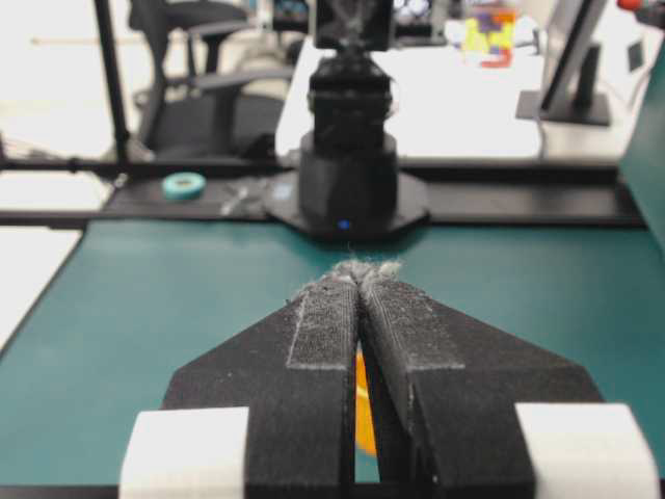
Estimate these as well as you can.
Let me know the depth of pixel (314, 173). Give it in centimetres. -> Approx. 67.0 centimetres
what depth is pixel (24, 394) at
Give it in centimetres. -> Approx. 50.8 centimetres
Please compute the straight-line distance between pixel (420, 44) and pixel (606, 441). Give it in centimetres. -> Approx. 157.5 centimetres
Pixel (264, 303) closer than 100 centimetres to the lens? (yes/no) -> Yes
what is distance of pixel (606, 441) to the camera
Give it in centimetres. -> Approx. 7.8 centimetres
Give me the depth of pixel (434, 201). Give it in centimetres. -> Approx. 77.9 centimetres
